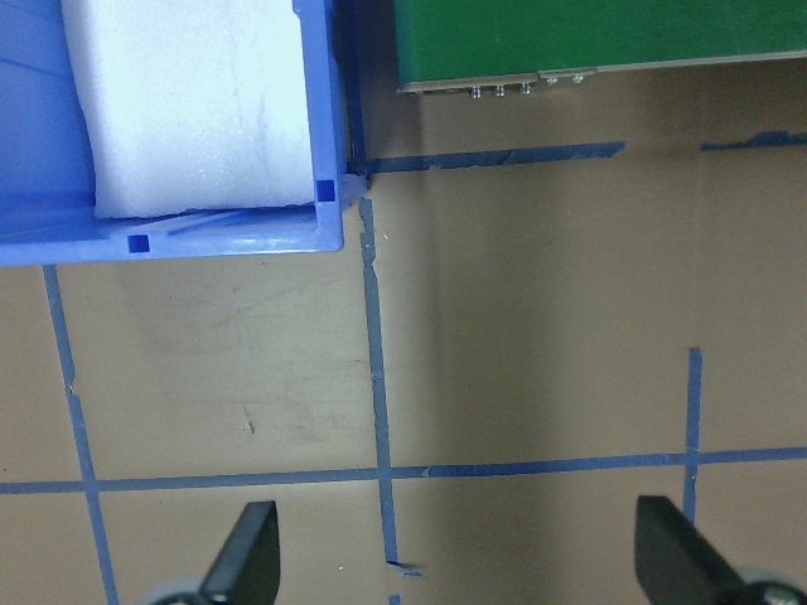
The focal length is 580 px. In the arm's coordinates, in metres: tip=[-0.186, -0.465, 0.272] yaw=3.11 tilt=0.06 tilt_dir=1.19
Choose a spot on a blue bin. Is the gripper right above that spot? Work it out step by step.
Blue bin: at (48, 226)
Where the gripper would land: (433, 317)
Error right in the picture ≈ -0.234 m
Error up in the picture ≈ 0.075 m
Picture right, in the arm's axes = (cos(yaw), sin(yaw)) = (cos(3.11), sin(3.11)) = (-1.000, 0.032)
Picture up, in the arm's axes = (-sin(yaw), cos(yaw)) = (-0.032, -1.000)
Move = error right · picture right + error up · picture up = -0.234 · (-1.000, 0.032) + 0.075 · (-0.032, -1.000) = (0.232, -0.082) m
Goal = tip + move = (-0.186, -0.465) + (0.232, -0.082) = (0.046, -0.547) m
Distance to move = √(0.232² + (-0.082)²) = 0.246 m
Lined up (within 0.02 m)? 0.246 ≥ 0.02, so no
